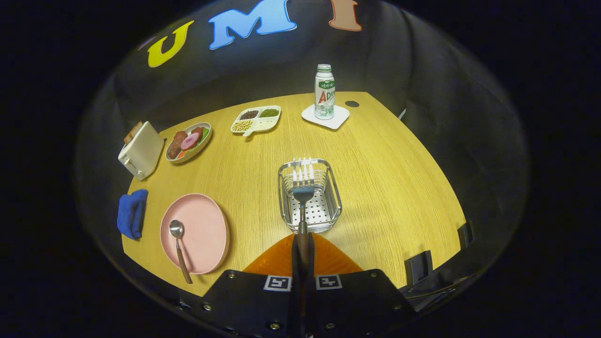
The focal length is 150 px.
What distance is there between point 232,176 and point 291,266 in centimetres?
30.9

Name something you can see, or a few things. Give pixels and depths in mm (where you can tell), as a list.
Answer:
- pink plate [207, 234]: 240 mm
- fork [304, 192]: 165 mm
- spoon [179, 244]
- wire cutlery holder [328, 188]

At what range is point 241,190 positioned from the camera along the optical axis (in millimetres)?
312

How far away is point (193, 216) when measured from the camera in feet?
0.861

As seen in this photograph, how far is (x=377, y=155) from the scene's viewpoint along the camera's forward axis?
1.129 ft

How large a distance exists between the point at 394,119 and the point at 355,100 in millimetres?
190

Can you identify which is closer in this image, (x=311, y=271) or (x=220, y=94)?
(x=311, y=271)

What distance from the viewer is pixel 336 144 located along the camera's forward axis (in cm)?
37.8

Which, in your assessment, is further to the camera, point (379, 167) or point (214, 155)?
point (214, 155)

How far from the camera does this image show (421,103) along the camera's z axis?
43.4 cm

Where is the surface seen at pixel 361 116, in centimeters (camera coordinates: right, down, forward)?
(19.2, -22.4, 45.3)

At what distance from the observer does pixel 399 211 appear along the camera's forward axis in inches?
9.89

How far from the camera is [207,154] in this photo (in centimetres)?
40.1

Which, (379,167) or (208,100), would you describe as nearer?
(379,167)

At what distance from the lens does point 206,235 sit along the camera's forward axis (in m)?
0.240

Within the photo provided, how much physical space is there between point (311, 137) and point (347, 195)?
207 mm

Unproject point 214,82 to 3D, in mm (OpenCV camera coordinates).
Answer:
(-391, -463, 466)

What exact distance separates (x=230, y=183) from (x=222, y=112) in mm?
470
